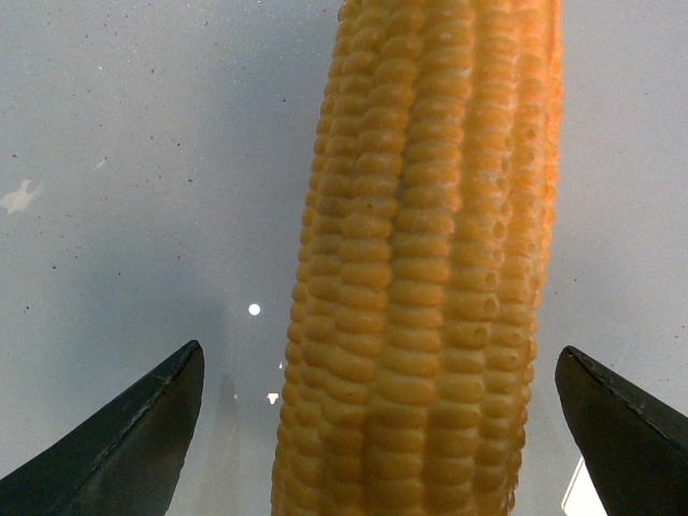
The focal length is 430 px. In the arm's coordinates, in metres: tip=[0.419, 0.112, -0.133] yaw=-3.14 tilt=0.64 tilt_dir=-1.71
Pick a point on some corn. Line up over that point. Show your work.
Corn: pixel (431, 270)
Going straight down, the gripper lands at: (377, 359)
Offset right in the image ≈ 0.001 m
Offset up in the image ≈ 0.018 m
Image right, in the arm's axes = (cos(yaw), sin(yaw)) = (cos(-3.14), sin(-3.14)) = (-1.000, -0.002)
Image up, in the arm's axes = (-sin(yaw), cos(yaw)) = (0.002, -1.000)
Move = offset right × image right + offset up × image up = 0.001 × (-1.000, -0.002) + 0.018 × (0.002, -1.000) = (-0.001, -0.018) m
New position = tip + move = (0.419, 0.112) + (-0.001, -0.018) = (0.418, 0.094) m
Length of the move = √((-0.001)² + (-0.018)²) = 0.018 m
Lined up before moving (within 0.02 m)? 0.018 < 0.02, so yes
